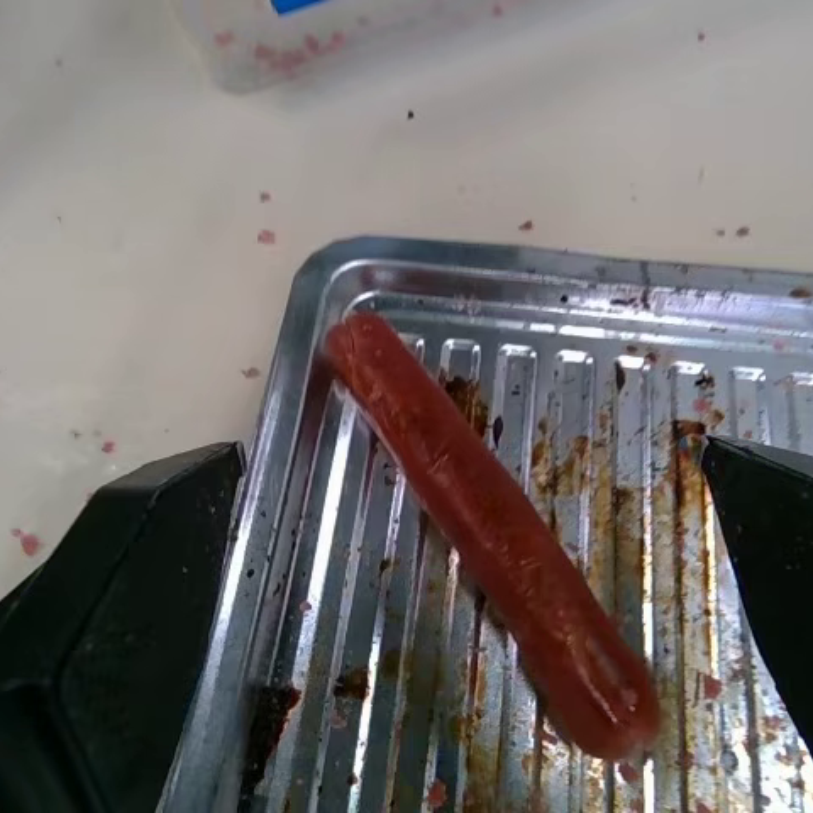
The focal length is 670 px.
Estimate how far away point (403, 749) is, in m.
0.115
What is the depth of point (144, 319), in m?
0.151
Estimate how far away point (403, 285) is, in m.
0.151
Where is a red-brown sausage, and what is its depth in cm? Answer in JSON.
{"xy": [488, 527], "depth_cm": 12.3}
